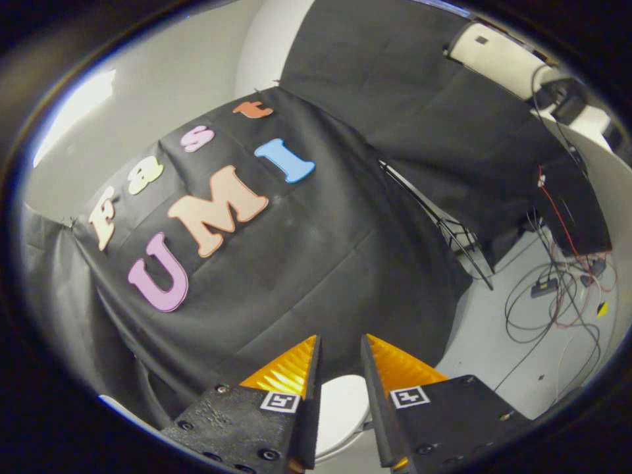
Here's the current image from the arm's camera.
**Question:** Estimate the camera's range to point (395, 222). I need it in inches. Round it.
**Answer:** 32 in

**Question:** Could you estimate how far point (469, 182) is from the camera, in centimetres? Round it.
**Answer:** 76 cm

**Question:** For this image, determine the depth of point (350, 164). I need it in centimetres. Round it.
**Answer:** 86 cm

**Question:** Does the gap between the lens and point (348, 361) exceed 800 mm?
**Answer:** no

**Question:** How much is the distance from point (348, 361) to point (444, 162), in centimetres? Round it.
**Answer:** 102 cm

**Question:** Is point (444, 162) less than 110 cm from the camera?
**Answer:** yes

